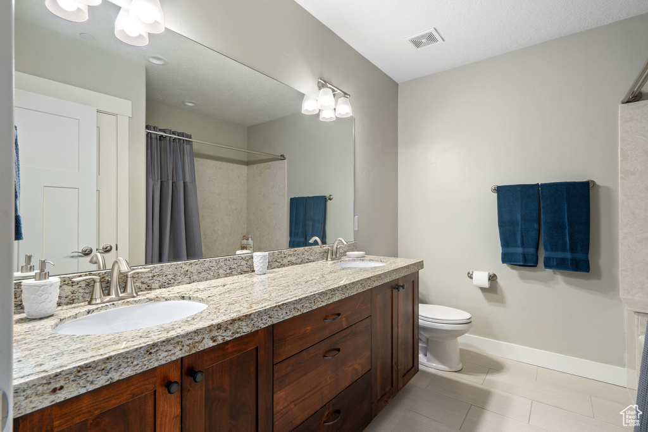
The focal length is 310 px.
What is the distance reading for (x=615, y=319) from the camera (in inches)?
85.6

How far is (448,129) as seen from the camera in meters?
2.87

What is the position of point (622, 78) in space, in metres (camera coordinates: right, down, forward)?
(2.09, -0.96, 2.16)

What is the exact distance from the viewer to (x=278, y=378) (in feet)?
3.41

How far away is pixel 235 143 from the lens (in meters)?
1.57

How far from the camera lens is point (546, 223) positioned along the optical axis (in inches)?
92.4

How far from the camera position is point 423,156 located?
9.87 ft

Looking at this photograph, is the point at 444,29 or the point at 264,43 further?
the point at 444,29

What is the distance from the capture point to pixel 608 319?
2.20 metres

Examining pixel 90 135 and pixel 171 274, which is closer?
pixel 90 135

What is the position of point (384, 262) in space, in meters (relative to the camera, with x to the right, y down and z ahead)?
(0.41, 0.32, 2.10)

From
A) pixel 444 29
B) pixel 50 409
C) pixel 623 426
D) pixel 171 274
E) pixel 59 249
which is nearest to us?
pixel 50 409

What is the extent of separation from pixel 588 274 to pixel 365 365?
191 cm

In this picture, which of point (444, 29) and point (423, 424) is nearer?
point (423, 424)

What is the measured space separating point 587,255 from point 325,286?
208cm

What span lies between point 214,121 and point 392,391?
1.76 metres

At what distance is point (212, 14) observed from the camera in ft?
5.01

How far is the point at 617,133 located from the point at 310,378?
261cm

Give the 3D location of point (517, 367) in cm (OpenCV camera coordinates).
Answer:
(151, 119, 242)

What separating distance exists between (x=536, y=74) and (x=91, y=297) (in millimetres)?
3197

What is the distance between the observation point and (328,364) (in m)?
1.27

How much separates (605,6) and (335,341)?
8.92 feet

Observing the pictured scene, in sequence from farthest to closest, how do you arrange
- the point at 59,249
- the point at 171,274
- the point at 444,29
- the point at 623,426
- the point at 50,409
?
the point at 444,29 → the point at 623,426 → the point at 171,274 → the point at 59,249 → the point at 50,409
